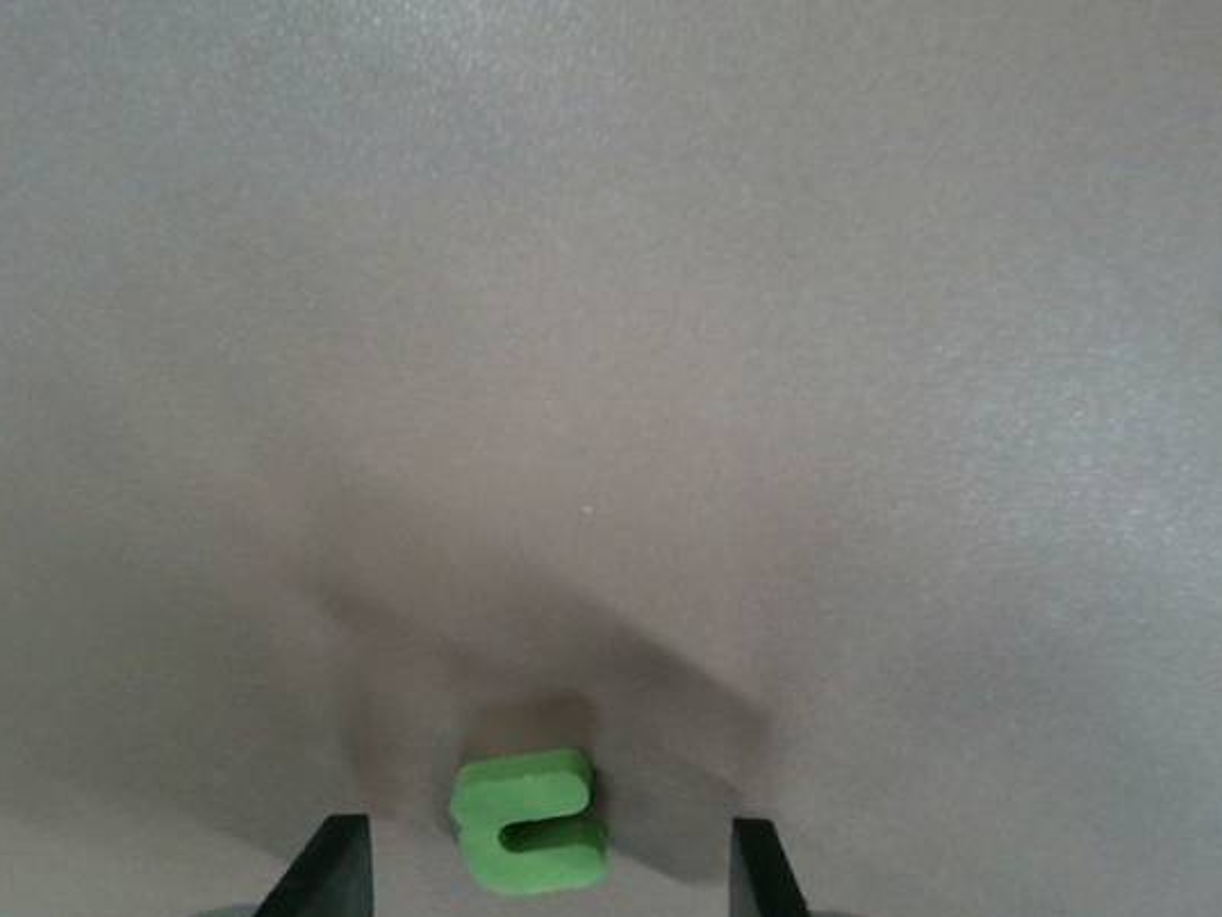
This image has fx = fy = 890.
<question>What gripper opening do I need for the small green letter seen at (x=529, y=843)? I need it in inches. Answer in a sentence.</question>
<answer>From the image, the width of the small green letter seen at (x=529, y=843) is estimated at 0.8 in.</answer>
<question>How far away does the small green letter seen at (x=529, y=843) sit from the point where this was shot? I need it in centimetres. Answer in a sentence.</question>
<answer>The camera is separated from the small green letter seen at (x=529, y=843) by 15.7 cm.</answer>
